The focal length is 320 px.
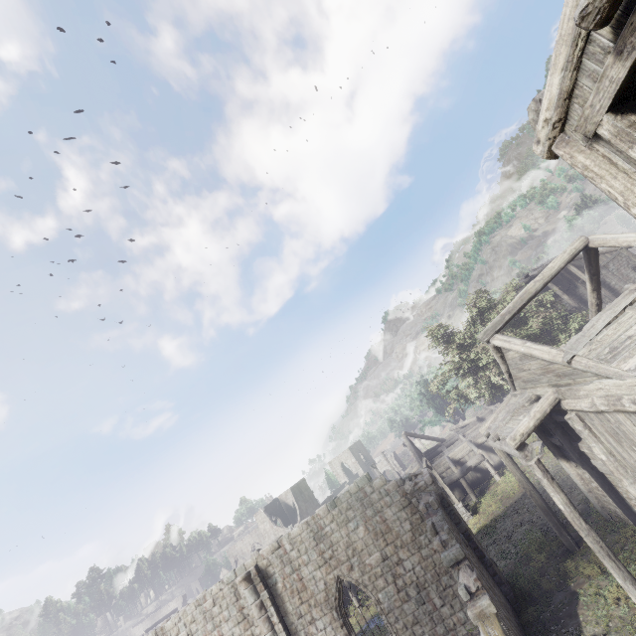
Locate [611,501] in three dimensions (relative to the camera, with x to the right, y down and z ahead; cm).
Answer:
(1152, 719, 1248)

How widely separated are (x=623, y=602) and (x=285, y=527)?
145ft

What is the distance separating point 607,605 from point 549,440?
5.56m

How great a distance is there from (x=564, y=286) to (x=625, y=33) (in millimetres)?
33075

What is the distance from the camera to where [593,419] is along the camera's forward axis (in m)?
9.66

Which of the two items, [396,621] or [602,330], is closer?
[602,330]

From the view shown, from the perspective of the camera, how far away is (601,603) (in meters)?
10.3

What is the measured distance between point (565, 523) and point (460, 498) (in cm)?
1201

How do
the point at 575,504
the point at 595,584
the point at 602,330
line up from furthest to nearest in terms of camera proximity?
the point at 575,504 → the point at 595,584 → the point at 602,330

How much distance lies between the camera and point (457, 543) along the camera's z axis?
11766 millimetres

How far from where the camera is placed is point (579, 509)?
1531cm

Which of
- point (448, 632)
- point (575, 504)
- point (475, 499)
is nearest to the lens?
point (448, 632)

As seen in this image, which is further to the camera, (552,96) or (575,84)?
(552,96)

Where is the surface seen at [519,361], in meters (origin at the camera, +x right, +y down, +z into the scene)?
(7.23, 1.55, 11.43)

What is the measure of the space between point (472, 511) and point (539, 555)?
9.63 m

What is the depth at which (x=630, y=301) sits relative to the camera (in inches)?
331

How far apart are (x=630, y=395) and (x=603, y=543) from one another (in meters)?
5.61

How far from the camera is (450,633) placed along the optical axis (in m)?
13.3

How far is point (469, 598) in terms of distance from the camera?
10453 millimetres

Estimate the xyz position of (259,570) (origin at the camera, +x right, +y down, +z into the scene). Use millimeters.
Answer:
(-2889, 12570, 15805)

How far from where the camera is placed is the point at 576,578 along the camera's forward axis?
11.9m

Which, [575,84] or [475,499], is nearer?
[575,84]

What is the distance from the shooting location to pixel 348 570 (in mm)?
14844
